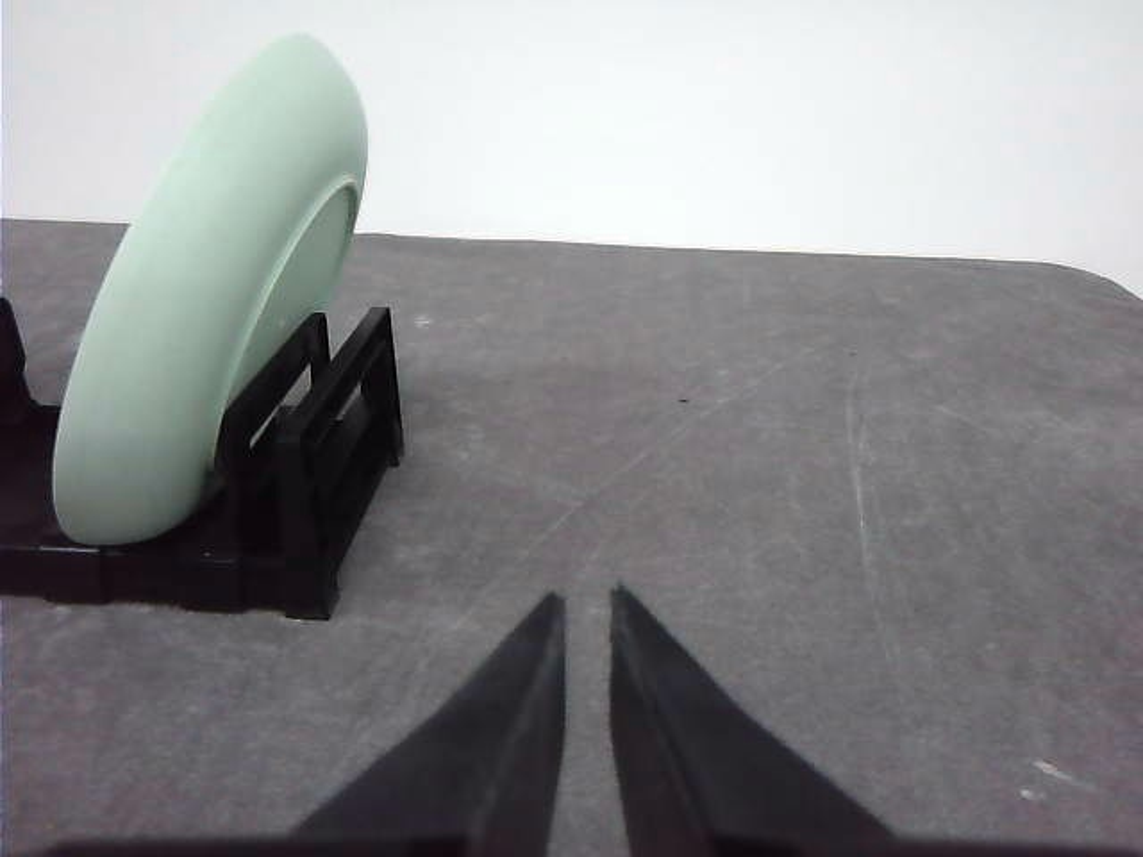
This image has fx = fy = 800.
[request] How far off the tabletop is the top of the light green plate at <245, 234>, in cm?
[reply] 18.3
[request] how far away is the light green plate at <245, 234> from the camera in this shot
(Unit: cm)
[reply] 23.0
